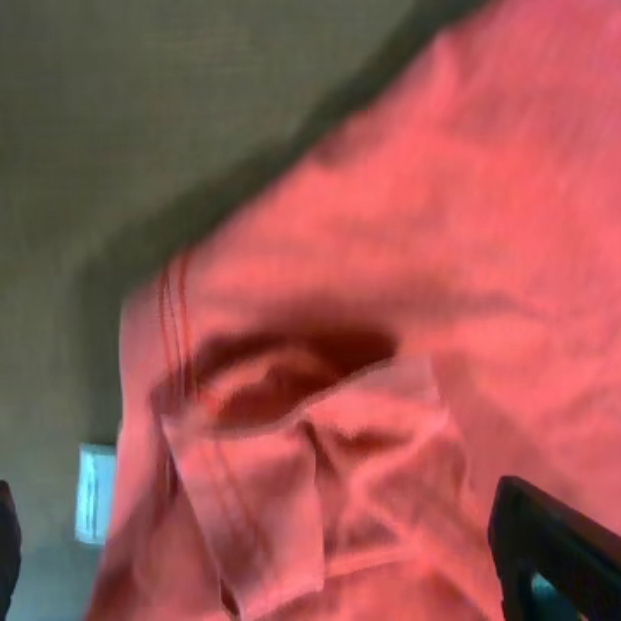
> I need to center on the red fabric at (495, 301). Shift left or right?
Right.
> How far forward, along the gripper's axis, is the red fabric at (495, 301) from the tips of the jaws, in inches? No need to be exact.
5 inches.
